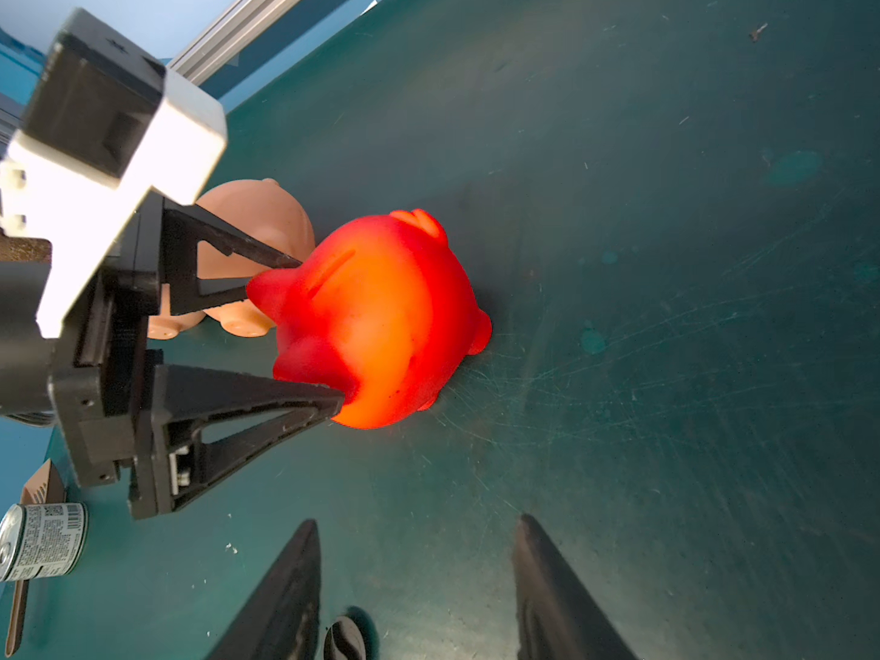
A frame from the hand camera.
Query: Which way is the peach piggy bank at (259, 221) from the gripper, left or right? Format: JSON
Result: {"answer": "left"}
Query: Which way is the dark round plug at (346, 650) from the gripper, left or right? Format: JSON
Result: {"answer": "left"}
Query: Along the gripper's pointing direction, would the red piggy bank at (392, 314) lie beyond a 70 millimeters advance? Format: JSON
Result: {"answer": true}
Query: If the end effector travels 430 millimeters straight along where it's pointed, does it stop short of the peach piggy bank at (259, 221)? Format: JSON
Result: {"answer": false}
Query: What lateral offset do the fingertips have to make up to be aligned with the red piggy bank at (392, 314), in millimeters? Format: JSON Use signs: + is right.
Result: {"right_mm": -8}
